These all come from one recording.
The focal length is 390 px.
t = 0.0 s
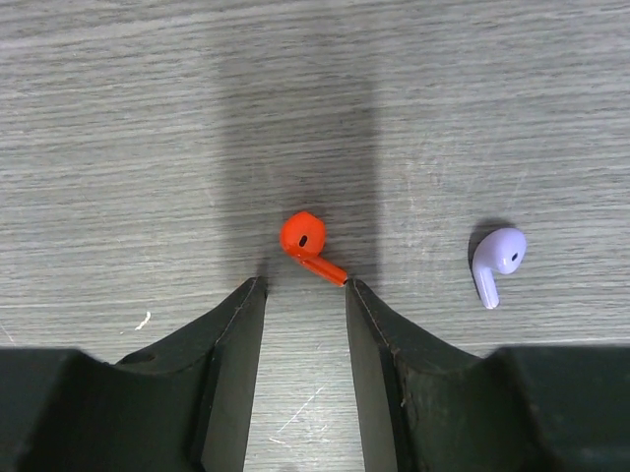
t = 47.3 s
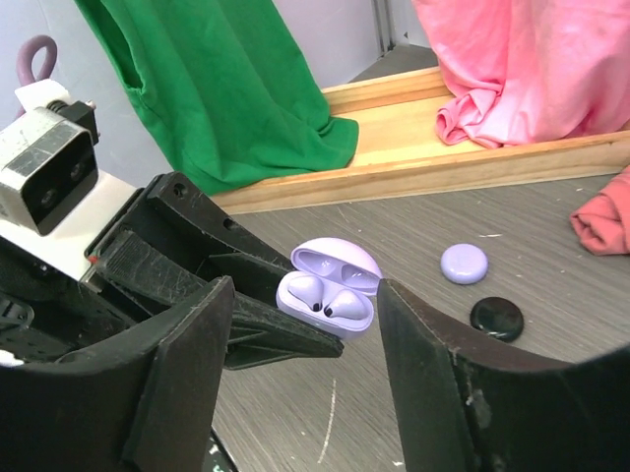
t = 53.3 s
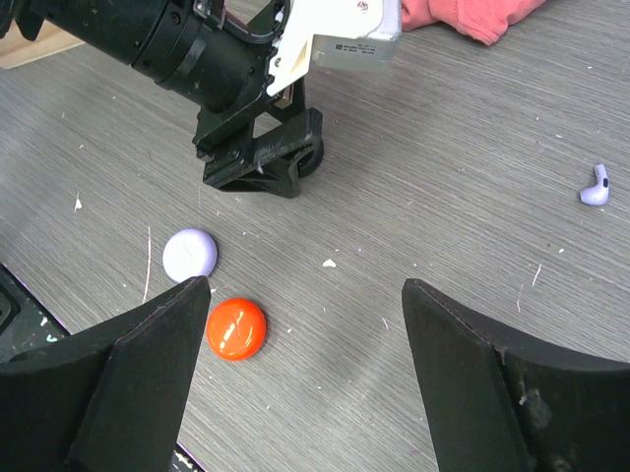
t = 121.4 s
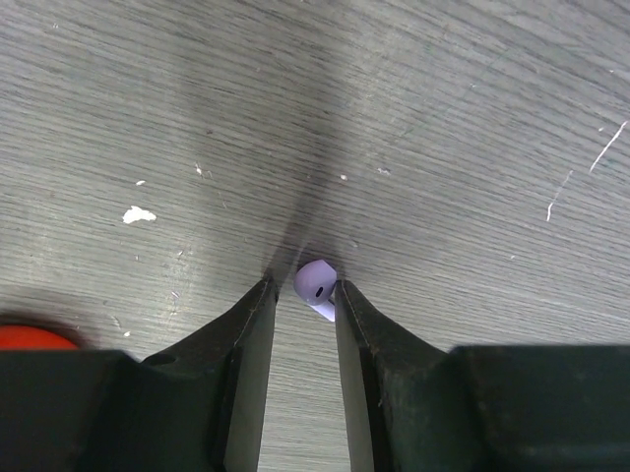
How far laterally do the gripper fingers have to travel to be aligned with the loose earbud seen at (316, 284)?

For the loose earbud seen at (316, 284): 0.5 centimeters right.

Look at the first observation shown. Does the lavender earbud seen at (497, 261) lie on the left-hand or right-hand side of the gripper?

Right, that's it.

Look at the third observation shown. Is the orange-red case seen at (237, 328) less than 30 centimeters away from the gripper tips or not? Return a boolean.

True

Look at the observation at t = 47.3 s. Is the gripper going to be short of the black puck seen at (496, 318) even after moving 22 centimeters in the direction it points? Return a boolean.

False

